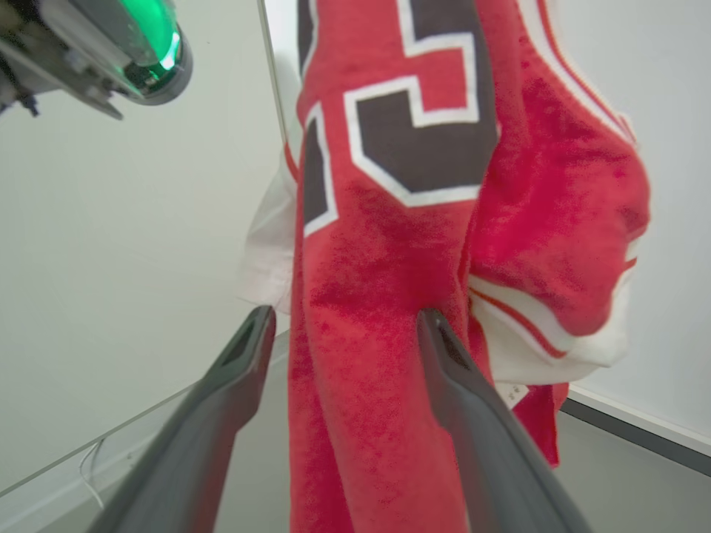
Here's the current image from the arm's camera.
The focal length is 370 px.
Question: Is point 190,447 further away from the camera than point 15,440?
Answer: No.

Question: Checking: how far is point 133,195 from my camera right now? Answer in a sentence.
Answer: I'd say 61.3 cm.

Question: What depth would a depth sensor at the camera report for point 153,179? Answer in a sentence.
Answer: I'd say 63.1 cm.

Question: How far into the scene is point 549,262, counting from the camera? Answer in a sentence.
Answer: The depth is 10.1 cm.

